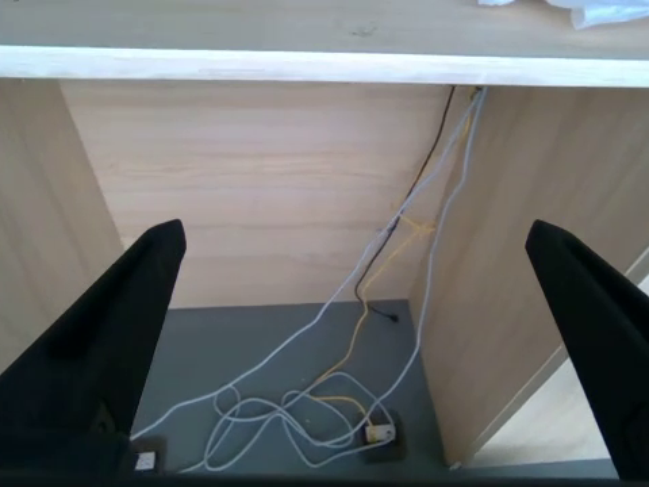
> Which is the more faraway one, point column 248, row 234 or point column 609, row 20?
point column 248, row 234
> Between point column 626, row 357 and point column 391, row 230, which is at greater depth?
point column 391, row 230
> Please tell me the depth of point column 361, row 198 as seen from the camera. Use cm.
98.0
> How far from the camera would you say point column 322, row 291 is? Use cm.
120.2
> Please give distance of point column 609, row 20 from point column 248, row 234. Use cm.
83.7
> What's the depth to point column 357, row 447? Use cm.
100.6
